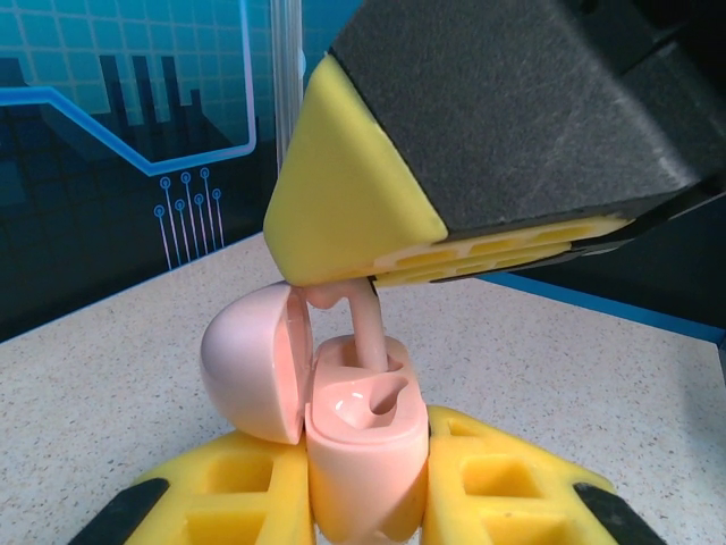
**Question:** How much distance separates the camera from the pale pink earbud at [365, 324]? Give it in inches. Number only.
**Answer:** 3.4

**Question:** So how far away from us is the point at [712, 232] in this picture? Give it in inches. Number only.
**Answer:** 21.6

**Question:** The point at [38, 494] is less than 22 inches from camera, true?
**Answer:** yes

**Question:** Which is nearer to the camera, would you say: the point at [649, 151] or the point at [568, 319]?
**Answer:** point at [649, 151]

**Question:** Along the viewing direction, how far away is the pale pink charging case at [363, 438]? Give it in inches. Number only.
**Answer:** 2.4

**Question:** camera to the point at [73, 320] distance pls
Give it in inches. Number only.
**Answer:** 21.3

